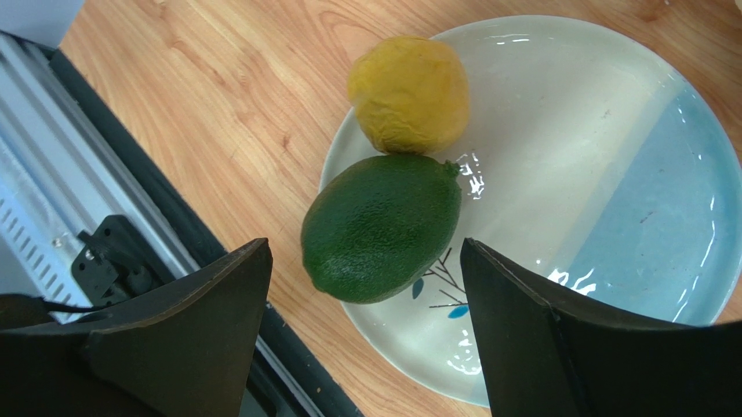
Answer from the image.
Give me the width of the lemon at (407, 94), please. That'd be about 55 mm.
What is the Euclidean distance between the plate at (575, 130) and the green fruit at (381, 227)? Straight line: 116 mm.
